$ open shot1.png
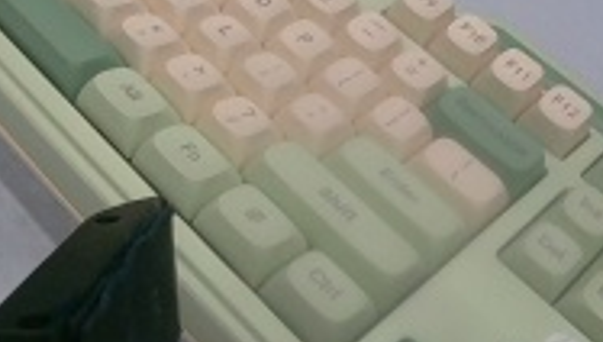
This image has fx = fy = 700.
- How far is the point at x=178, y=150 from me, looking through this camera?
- 17.3 centimetres
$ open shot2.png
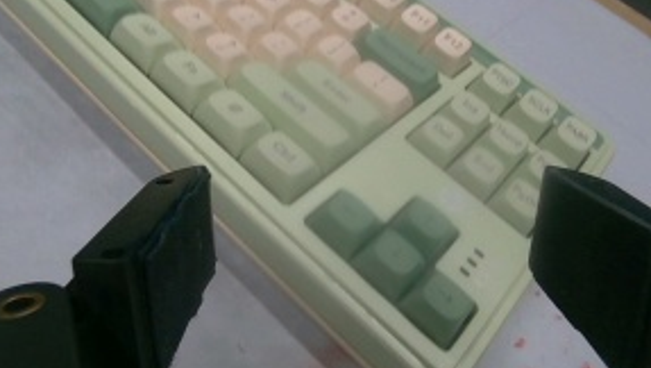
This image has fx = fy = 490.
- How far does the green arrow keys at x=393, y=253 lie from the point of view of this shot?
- 14.9 centimetres
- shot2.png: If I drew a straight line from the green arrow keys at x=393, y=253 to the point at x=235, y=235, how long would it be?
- 5.3 centimetres
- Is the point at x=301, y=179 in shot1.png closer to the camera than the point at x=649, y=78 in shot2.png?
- yes
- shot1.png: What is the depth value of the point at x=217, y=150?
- 18.2 centimetres
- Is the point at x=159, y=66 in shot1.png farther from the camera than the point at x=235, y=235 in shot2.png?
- yes
